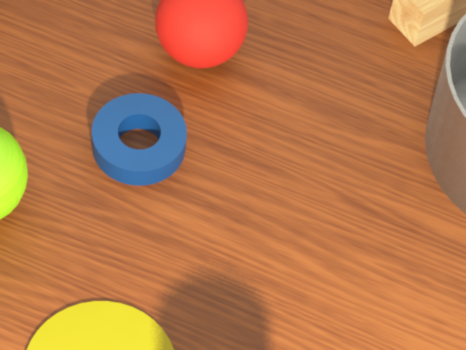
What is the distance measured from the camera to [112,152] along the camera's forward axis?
1.08 metres

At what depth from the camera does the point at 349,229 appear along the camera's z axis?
1079mm

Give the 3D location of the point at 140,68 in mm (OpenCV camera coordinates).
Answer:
(-72, -82, 1145)

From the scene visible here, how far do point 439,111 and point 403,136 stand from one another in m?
0.06

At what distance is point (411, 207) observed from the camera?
43.05 inches

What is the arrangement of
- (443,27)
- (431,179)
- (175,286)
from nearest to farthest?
1. (175,286)
2. (431,179)
3. (443,27)

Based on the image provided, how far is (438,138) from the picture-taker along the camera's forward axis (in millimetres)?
1082

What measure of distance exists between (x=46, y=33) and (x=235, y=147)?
0.589 ft

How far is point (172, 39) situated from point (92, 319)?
0.23 meters

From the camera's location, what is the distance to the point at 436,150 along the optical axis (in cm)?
109.2

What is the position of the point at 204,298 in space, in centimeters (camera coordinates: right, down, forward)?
(-2.0, 8.7, 103.9)

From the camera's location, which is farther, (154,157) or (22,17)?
(22,17)

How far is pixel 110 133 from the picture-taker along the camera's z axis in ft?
3.57

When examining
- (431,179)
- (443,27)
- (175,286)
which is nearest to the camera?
(175,286)

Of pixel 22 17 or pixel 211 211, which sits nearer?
pixel 211 211

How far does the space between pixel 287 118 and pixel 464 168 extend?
14.9cm

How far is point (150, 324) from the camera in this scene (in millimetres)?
1019

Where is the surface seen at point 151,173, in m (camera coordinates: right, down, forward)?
(-0.059, -0.001, 1.075)

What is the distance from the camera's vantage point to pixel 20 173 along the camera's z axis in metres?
1.03

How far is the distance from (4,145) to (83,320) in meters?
0.13

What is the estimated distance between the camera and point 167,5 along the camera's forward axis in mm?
1110

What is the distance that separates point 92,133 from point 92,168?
0.03 metres
